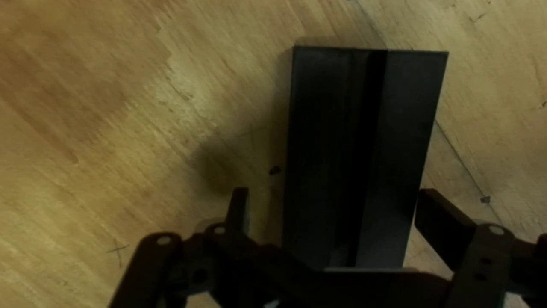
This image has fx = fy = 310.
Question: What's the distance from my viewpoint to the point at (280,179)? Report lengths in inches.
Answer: 6.4 inches

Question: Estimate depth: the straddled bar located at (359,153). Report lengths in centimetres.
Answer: 14.6 centimetres

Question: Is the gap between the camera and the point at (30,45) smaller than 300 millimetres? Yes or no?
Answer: Yes

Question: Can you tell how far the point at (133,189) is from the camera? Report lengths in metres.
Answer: 0.164 metres

